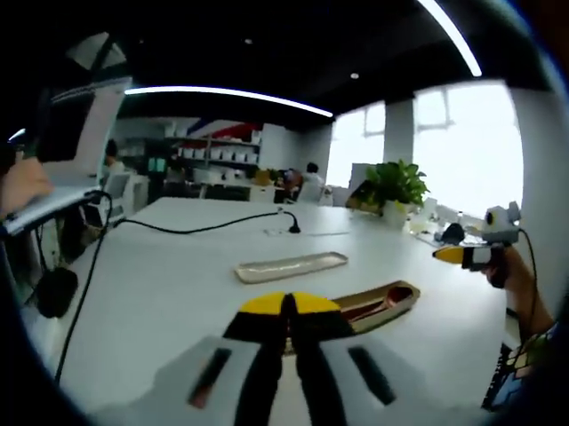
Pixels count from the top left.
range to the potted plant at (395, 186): 88 cm
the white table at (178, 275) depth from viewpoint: 24 cm
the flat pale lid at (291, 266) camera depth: 34 cm
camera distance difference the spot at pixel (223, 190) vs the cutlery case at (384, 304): 371 cm
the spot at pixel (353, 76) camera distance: 209 cm
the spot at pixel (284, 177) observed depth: 350 cm
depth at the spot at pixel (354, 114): 362 cm
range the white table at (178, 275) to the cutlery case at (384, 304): 31 cm
